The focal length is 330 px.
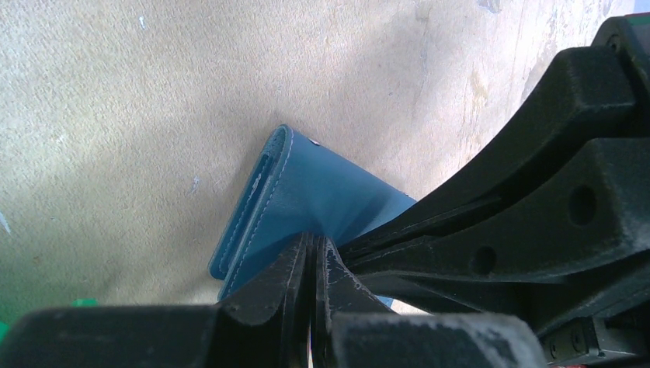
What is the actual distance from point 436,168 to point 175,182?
17.2 centimetres

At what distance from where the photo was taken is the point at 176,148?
0.126 meters

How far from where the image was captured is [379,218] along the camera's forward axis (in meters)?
0.175

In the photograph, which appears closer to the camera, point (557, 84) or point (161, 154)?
point (557, 84)

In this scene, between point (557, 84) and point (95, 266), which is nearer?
point (557, 84)

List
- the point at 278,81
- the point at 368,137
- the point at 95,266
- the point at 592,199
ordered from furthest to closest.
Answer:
the point at 368,137, the point at 278,81, the point at 95,266, the point at 592,199

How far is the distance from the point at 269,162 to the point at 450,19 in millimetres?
153

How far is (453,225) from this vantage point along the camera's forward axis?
10.7 centimetres

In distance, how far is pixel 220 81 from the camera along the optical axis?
131 mm

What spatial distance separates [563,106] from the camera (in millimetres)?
73

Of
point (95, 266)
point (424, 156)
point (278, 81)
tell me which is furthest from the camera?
point (424, 156)

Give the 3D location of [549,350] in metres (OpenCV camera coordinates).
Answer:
(0.074, 0.055, 0.107)

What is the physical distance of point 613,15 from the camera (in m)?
0.387

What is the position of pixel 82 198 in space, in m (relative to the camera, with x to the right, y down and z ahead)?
(-0.081, 0.005, 0.111)

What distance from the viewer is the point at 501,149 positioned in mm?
93

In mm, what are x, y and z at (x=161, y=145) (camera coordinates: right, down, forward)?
(-60, -14, 123)

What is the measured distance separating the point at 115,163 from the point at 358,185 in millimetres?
101

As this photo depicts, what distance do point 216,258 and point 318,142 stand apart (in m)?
0.072

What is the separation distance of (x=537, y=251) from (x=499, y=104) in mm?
232

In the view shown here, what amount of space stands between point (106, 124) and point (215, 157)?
3.9cm

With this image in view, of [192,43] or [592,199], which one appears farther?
[192,43]

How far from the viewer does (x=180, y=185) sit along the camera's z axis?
13.0 centimetres

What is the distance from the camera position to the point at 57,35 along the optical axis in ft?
0.327
